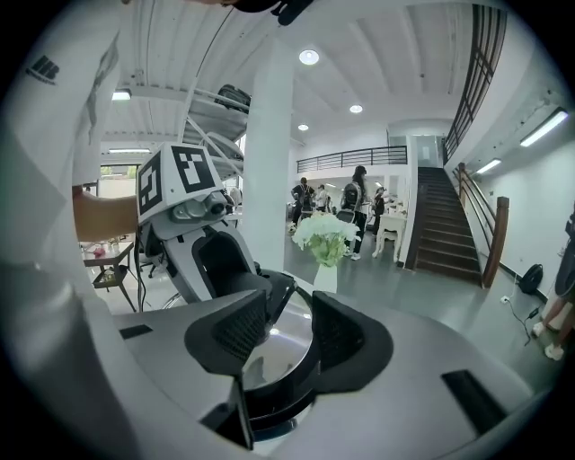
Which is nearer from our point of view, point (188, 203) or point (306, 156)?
point (188, 203)

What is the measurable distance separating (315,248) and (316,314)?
0.867ft

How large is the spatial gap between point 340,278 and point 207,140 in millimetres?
2073

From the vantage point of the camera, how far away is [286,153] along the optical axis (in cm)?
91.9

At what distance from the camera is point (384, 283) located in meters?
1.48

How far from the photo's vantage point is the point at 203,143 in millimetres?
866

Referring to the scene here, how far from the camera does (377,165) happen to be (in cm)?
518.5

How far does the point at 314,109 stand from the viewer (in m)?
5.41

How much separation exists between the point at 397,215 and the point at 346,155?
5.38 metres

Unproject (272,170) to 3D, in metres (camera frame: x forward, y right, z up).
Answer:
(0.885, -0.112, 0.373)

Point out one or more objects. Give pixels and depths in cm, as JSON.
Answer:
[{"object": "white pillar", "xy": [267, 152], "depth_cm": 84.0}, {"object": "white vase", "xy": [325, 277], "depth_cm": 36.7}]

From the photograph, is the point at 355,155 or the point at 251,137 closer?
the point at 251,137

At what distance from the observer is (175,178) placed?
0.330 feet

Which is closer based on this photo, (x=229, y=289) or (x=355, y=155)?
(x=229, y=289)

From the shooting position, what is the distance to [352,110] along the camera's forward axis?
4437mm

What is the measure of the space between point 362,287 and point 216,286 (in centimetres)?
180.0

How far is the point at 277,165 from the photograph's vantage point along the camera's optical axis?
89.7 cm

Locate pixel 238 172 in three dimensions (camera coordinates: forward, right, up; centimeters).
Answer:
(95.8, -38.3, 39.5)
